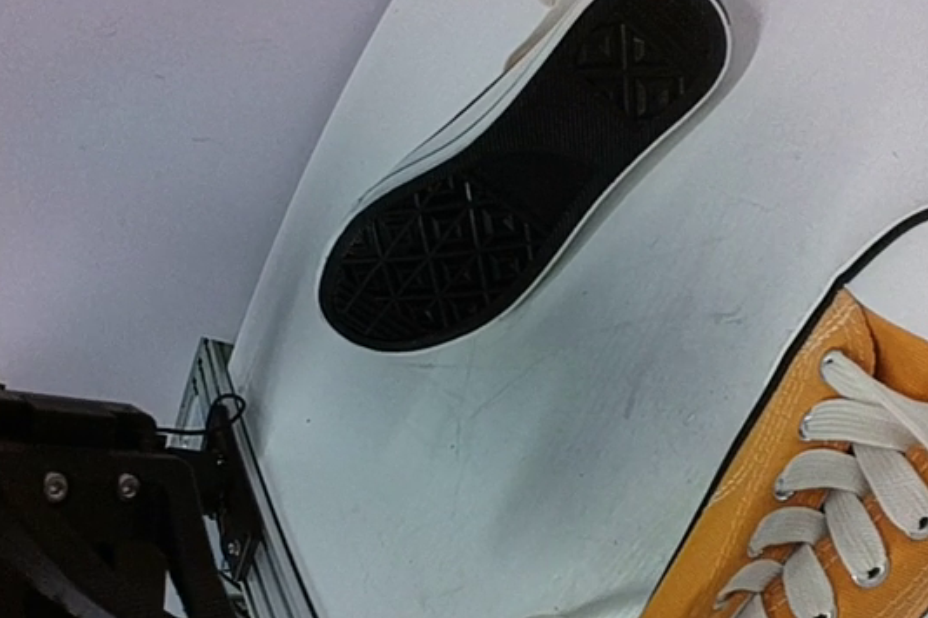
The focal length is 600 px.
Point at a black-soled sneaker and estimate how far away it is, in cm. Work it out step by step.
Pixel: (451, 239)
Edge pixels: (466, 106), (587, 217)
Apparent size = sqrt((587 - 466)^2 + (217 - 106)^2) = 164 px
Real size ≈ 7.2 cm
Depth = focal length * real size / apparent size = 600 * 7.2 / 164 = 26.3 cm
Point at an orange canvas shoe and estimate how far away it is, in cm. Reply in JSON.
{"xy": [885, 456], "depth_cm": 12.3}
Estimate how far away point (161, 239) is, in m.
0.549
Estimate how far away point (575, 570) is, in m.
0.245
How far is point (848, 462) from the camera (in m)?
0.130
